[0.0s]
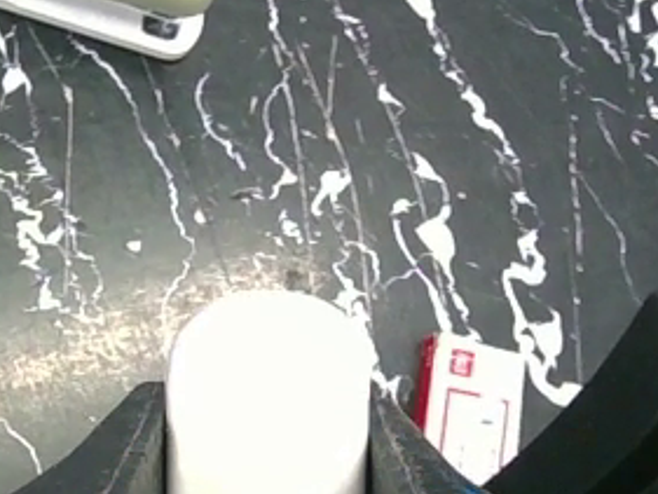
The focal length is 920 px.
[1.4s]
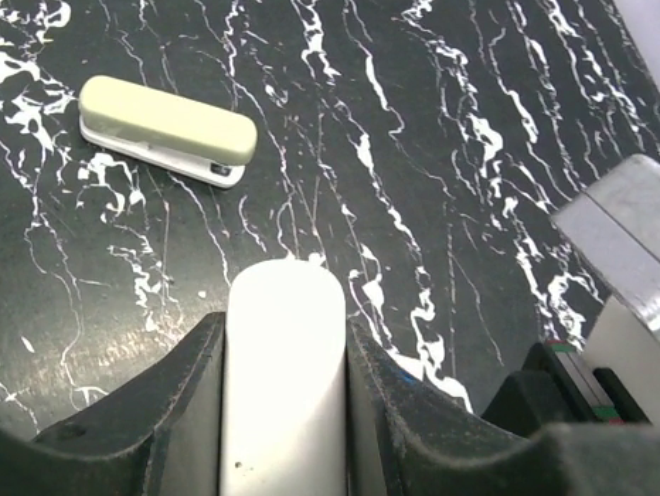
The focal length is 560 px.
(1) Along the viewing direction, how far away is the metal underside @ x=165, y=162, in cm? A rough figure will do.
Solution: 35 centimeters
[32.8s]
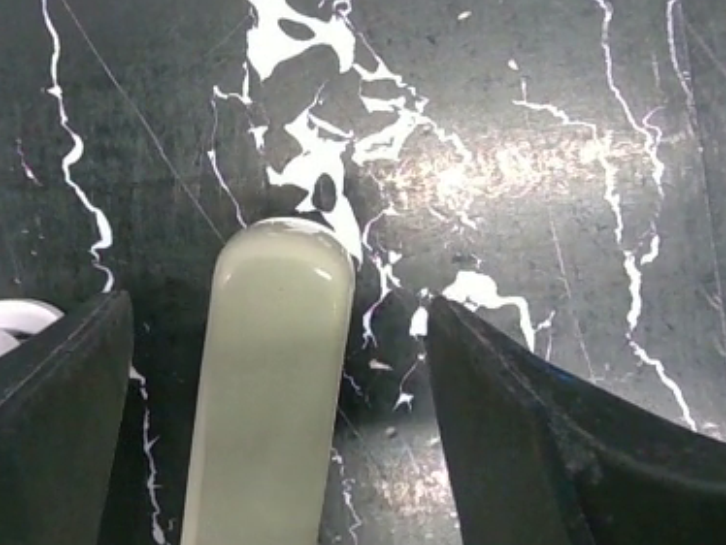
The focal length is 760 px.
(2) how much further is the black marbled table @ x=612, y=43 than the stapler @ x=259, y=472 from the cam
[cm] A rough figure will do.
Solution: 4 centimeters
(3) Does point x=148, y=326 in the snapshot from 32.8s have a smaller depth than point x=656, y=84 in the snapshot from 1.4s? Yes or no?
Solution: Yes
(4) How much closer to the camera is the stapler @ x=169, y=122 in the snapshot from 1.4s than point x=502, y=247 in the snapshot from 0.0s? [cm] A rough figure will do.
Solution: 7 centimeters
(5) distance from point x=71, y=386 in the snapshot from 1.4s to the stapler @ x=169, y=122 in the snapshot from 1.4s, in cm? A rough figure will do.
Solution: 16 centimeters
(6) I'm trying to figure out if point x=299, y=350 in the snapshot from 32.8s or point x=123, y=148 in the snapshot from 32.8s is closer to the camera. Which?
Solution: Point x=299, y=350 in the snapshot from 32.8s
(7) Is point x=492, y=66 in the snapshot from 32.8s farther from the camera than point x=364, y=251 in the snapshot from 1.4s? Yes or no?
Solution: No
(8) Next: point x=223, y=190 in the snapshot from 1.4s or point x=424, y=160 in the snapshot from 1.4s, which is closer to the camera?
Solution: Point x=223, y=190 in the snapshot from 1.4s
